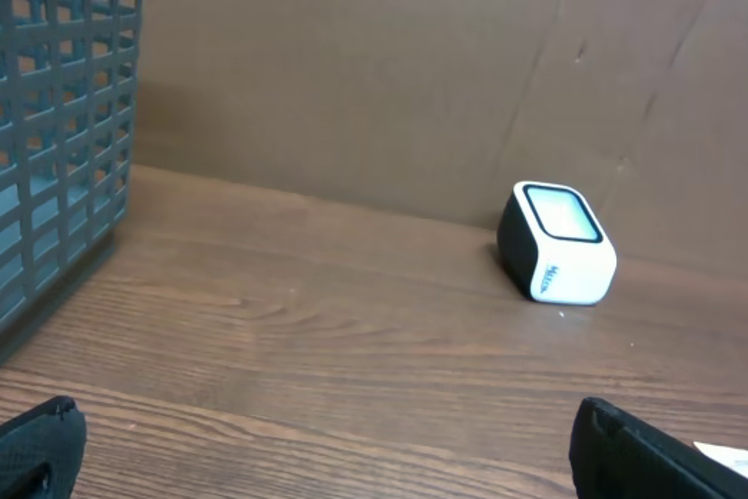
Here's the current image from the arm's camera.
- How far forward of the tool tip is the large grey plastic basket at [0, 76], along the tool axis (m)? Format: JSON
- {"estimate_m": 0.170}
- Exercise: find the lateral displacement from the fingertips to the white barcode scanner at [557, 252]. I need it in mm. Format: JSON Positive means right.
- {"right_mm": 232}
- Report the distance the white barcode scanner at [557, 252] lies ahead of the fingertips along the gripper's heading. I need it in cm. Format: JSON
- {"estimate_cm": 34.3}
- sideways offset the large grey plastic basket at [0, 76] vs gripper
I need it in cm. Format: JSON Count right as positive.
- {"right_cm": -15.7}
